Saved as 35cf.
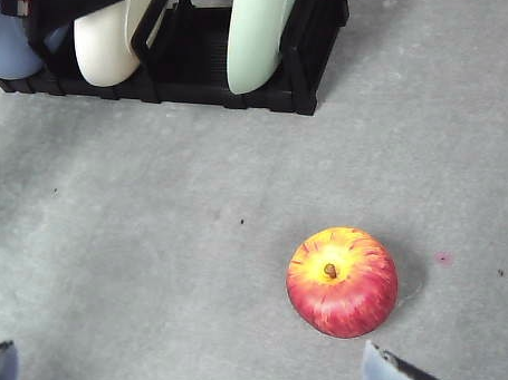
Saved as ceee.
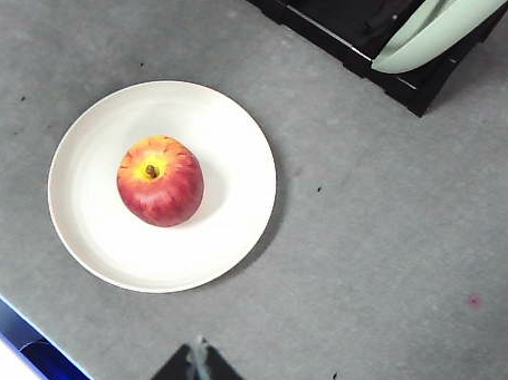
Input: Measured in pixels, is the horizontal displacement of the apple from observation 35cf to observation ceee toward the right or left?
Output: Left
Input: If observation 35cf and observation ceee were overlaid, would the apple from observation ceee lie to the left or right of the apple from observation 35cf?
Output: Left
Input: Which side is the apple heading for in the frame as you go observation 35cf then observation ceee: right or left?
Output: Left
